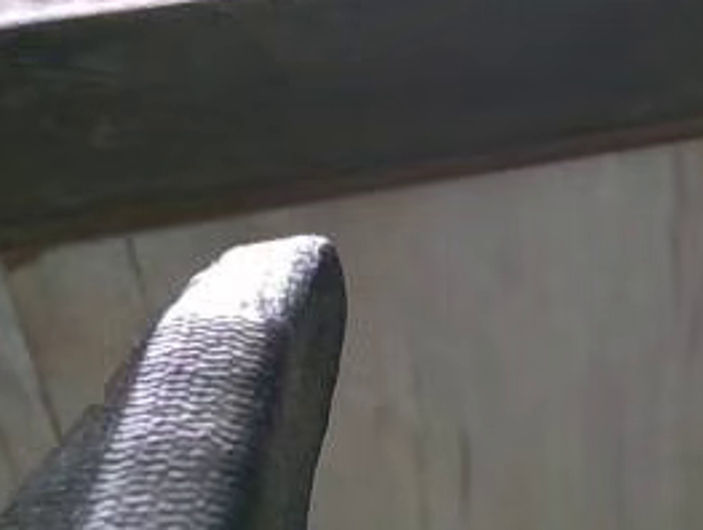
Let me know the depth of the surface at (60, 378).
It's 45.2 centimeters away.
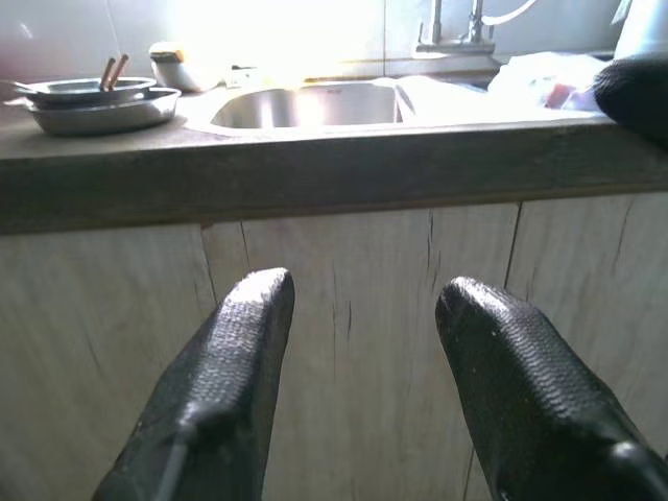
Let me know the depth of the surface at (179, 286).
It's 52.2 centimeters away.
